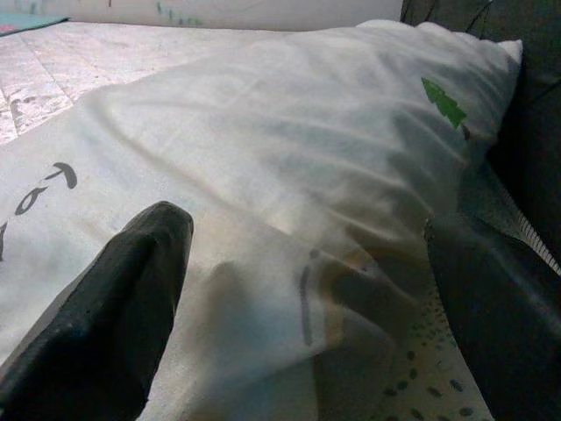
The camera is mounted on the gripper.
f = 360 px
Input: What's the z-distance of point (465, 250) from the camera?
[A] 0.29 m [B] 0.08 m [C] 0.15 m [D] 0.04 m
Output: [B]
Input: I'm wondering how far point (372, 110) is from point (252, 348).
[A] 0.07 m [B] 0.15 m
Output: [B]
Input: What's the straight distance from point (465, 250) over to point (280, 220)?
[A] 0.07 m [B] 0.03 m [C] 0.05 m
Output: [A]
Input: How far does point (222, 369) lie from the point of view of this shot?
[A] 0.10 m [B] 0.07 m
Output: [A]
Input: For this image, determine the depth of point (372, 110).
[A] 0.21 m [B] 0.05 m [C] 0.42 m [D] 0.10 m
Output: [A]
